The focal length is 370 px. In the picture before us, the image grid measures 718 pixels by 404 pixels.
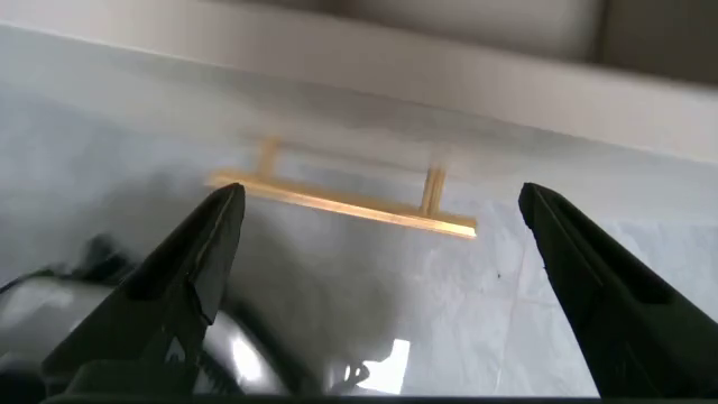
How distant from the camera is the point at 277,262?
0.622m

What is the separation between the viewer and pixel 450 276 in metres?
0.614

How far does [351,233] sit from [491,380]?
34.4cm

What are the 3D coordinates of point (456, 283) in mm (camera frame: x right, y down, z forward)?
(165, 139, 614)

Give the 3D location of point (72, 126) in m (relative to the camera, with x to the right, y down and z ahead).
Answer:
(-0.493, -0.128, 0.629)

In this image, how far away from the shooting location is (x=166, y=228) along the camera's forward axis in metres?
0.625

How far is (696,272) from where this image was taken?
2.025 feet

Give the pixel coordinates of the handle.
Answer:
(348, 202)

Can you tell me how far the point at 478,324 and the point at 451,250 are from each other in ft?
0.435

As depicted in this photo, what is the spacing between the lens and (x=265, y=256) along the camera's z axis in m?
0.622

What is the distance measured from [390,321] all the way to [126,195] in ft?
1.641

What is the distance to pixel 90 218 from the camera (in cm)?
62.7

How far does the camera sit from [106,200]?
24.66 inches

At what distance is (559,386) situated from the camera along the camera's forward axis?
610 millimetres

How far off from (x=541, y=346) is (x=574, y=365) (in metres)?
0.065
